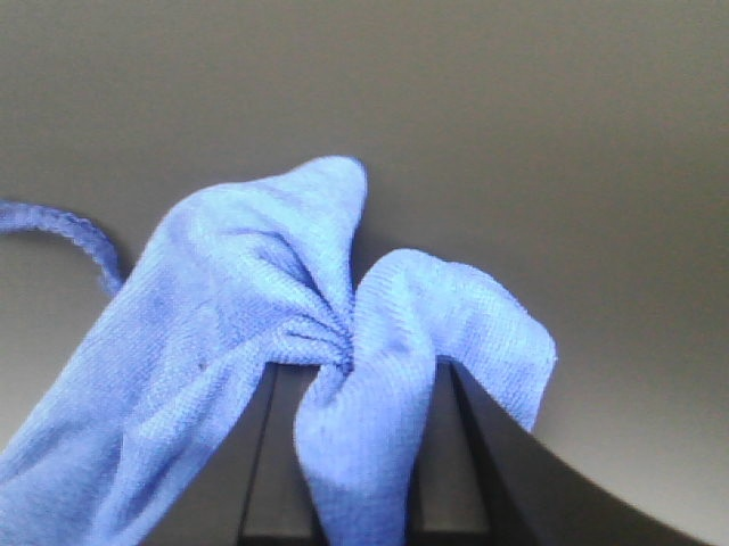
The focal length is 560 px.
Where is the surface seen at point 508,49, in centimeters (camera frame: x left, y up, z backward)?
(-5.0, 7.1, -19.6)

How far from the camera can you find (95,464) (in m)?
0.141

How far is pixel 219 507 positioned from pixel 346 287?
0.059m

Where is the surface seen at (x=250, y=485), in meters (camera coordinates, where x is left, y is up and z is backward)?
(0.016, -0.032, -0.079)

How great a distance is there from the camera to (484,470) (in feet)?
0.275

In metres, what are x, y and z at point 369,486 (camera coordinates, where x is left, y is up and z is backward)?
(-0.001, -0.034, -0.082)

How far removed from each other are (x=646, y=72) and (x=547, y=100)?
0.124 feet

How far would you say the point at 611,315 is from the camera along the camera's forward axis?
172mm

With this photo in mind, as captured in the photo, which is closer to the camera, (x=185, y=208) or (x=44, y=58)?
(x=185, y=208)

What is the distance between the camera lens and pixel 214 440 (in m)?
0.139

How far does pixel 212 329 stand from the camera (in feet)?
0.423

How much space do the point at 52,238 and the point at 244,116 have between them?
0.069 meters

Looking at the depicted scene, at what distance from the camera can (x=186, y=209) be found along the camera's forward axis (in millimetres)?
144

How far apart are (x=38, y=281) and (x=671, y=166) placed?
20.0cm

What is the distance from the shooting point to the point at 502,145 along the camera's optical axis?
18.6 cm

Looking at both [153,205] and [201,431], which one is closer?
[201,431]

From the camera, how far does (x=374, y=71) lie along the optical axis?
0.627 ft

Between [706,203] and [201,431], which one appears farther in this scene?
[706,203]

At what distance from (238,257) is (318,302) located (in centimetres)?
2.2

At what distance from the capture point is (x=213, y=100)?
185mm

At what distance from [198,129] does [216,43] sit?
0.032 metres
